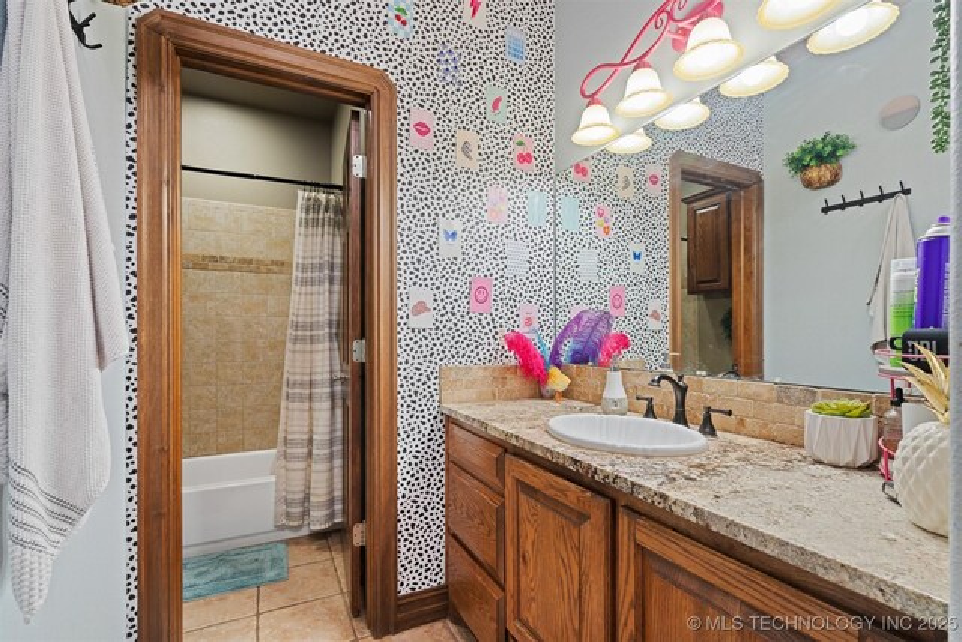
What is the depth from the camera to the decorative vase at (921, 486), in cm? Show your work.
Opposite edges: (934, 420), (934, 534)
Physical size parallel to the image plane ~ 16.0 cm
Size in pixels = 534 - 420 = 114 px
Focal length ~ 430 px
Distance = focal length * physical size / size in pixels = 430 * 16.0 / 114 = 60.4 cm
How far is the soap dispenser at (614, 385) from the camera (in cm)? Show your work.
Opposite edges: (614, 362), (614, 414)
Physical size parallel to the image plane ~ 18.5 cm
Size in pixels = 414 - 362 = 52 px
Distance = focal length * physical size / size in pixels = 430 * 18.5 / 52 = 153.0 cm
